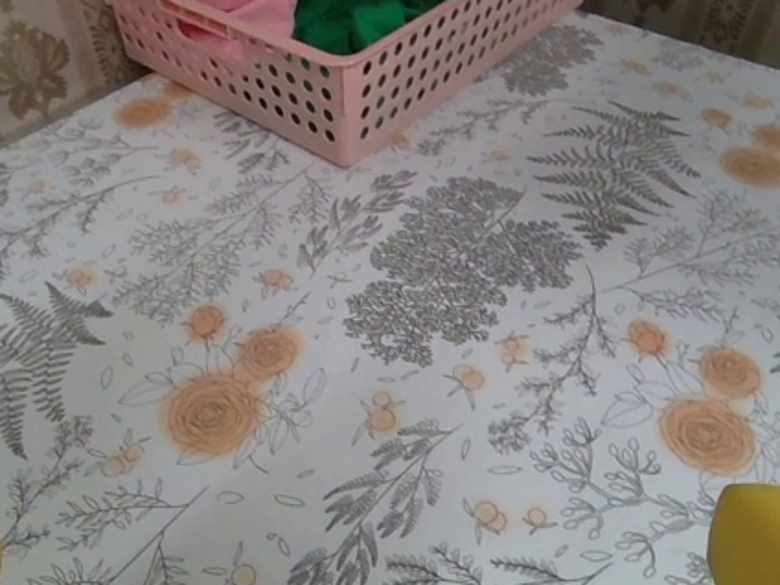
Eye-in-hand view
(1) Distance the end effector must still advance to come level with the pink lattice basket at (333,103)? Use centimetres. Digits only.
Solution: 34.6
(2) Is the pink lattice basket at (333,103) on the gripper's line, within 5 centimeters? Answer yes or no.
Solution: Yes.
